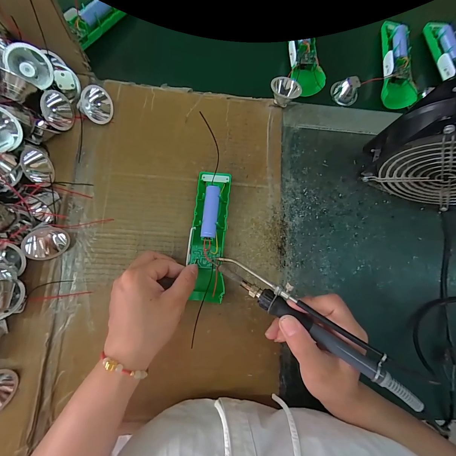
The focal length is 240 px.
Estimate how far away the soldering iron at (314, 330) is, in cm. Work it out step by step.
Edge pixels: (215, 258), (424, 408)
Real span across the line of sight ≈ 23.2 cm
Span in the image = √((424 − 215)² + (408 − 258)²) = 257 px
Distance from the camera = focal length × real span ÷ span in the image = 240 × 23.2 ÷ 257 = 21.7 cm
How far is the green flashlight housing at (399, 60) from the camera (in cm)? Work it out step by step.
Edge pixels: (398, 22), (398, 110)
Real span across the line of sight ≈ 12.8 cm
Span in the image = 110 − 22 = 88 px
Distance from the camera = focal length × real span ÷ span in the image = 240 × 12.8 ÷ 88 = 34.9 cm
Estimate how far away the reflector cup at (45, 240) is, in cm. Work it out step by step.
Edge pixels: (21, 242), (70, 242)
Real span across the line of sight ≈ 5.5 cm
Span in the image = 70 − 21 = 49 px
Distance from the camera = focal length × real span ÷ span in the image = 240 × 5.5 ÷ 49 = 26.9 cm
